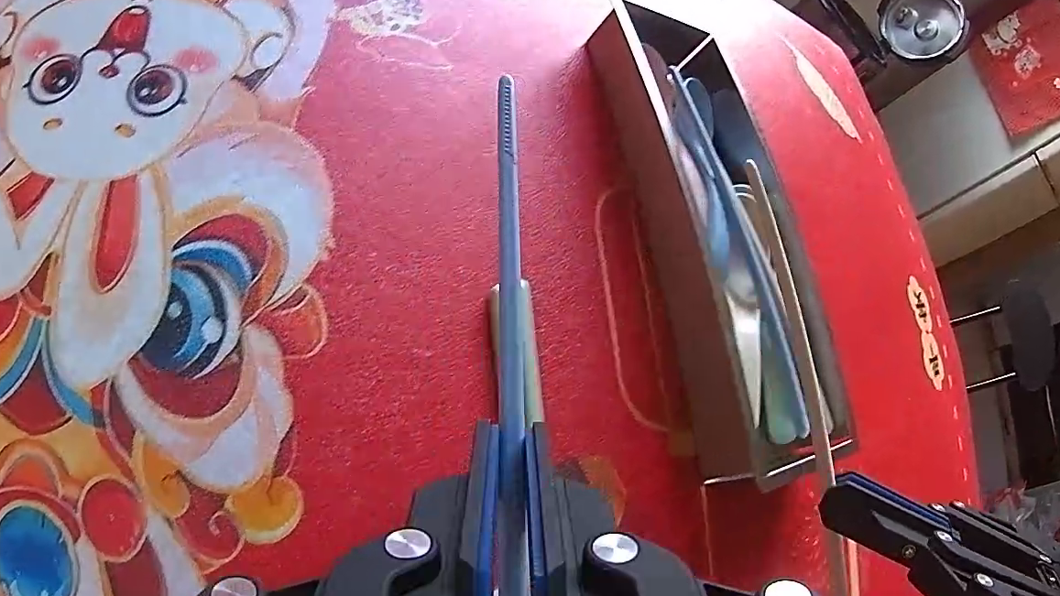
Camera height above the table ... 8 inches
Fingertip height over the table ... 3 inches
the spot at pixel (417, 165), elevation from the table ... 0 inches
